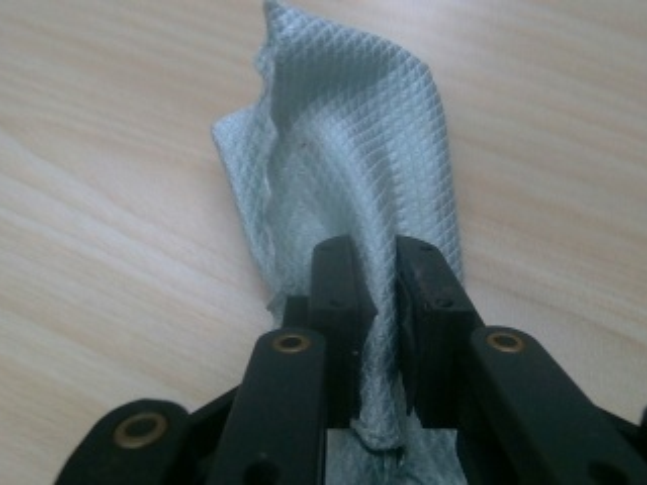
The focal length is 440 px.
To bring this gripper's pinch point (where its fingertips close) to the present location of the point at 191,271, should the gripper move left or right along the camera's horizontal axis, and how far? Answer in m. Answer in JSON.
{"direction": "left", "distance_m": 0.049}

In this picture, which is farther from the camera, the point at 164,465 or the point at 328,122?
the point at 328,122

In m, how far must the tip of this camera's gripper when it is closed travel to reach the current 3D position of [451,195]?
0.029

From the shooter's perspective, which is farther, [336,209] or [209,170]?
[209,170]

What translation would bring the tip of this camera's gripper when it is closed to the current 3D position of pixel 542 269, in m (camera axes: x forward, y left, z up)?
(0.018, -0.055, -0.002)

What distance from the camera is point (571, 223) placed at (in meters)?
0.136

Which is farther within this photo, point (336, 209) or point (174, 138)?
point (174, 138)

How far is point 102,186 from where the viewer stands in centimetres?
13.6

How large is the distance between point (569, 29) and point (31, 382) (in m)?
0.215

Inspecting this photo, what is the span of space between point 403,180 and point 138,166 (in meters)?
0.085

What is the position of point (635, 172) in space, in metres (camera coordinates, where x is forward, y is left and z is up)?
(0.144, -0.104, 0.023)

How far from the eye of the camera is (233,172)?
10.4cm

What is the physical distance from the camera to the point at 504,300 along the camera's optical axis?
0.126 metres

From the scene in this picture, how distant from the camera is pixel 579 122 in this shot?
151 millimetres

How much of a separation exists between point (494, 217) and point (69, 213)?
130 millimetres

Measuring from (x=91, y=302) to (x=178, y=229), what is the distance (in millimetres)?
31

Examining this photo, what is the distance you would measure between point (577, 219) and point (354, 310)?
9.9 cm

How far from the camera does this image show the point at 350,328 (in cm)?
7.4

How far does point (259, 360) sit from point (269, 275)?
39mm

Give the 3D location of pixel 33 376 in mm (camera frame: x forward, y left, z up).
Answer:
(115, 75, -35)

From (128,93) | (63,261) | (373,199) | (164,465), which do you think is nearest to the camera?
(164,465)

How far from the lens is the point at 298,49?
0.095 m

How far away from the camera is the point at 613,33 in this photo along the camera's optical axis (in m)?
0.167

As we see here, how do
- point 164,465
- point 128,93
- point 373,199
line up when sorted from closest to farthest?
1. point 164,465
2. point 373,199
3. point 128,93

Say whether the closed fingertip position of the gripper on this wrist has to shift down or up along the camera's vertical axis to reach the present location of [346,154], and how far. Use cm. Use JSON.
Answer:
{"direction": "up", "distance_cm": 2.7}

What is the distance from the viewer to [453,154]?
0.145m

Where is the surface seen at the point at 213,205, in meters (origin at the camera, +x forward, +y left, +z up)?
(0.135, 0.034, 0.011)
